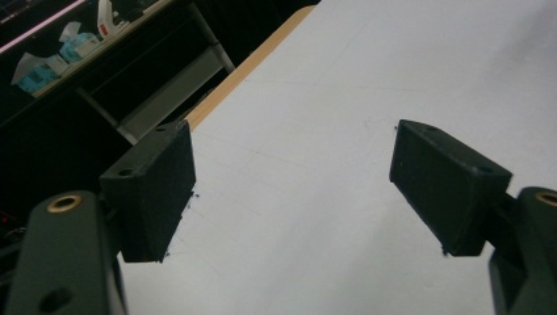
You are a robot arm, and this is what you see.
Q: How far off is the point at (x=24, y=78) from whoever took this picture? Report lengths in millimeters.
A: 936 mm
Q: Is the point at (x=396, y=112) or the point at (x=430, y=299) the nearer one?
A: the point at (x=430, y=299)
Q: Depth-wise, which is further back, the point at (x=250, y=129) or the point at (x=234, y=33)?
A: the point at (x=234, y=33)
